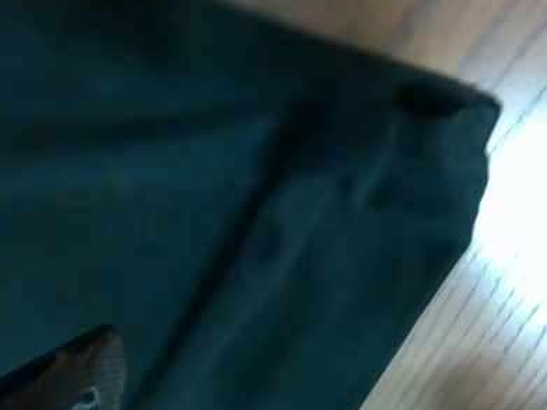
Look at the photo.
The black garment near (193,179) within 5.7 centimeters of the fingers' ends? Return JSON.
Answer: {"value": false}
